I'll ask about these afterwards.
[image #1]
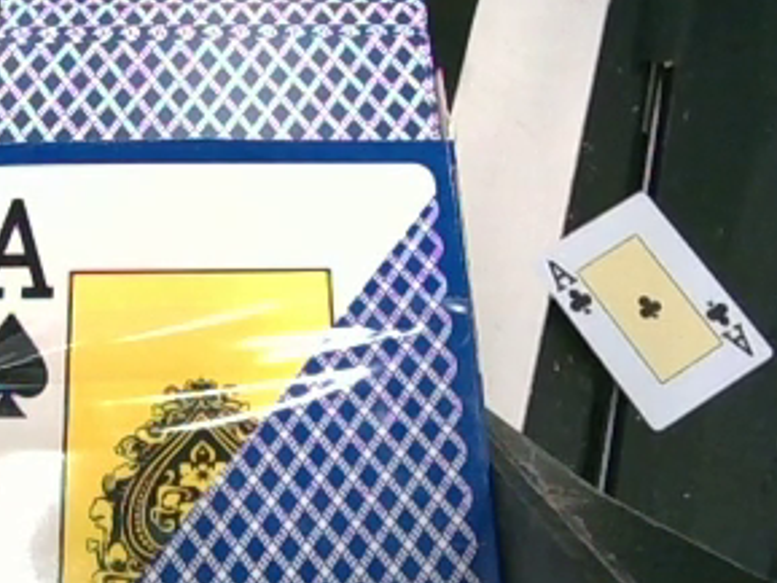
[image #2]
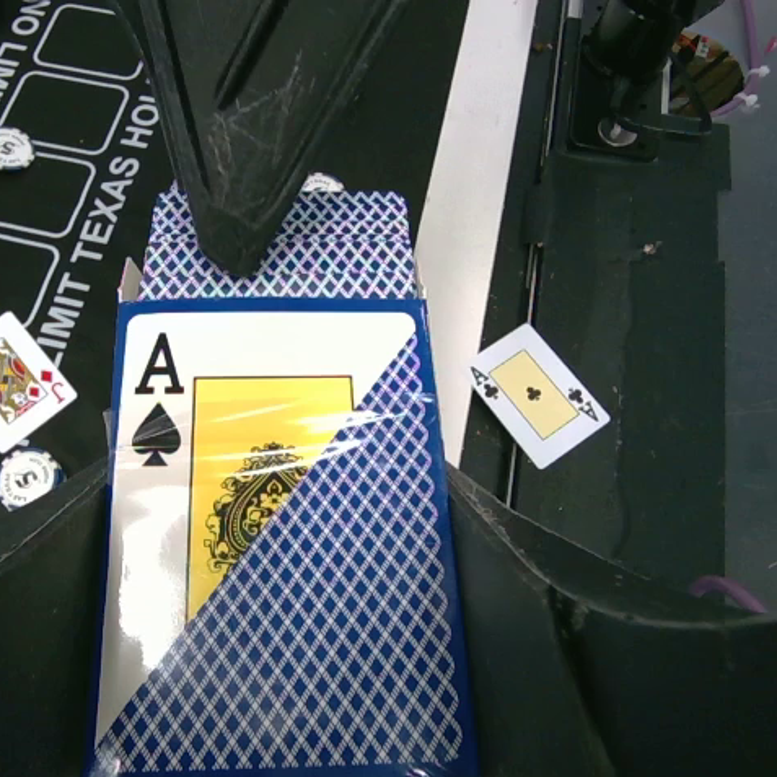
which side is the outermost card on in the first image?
right
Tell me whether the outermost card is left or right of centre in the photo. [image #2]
right
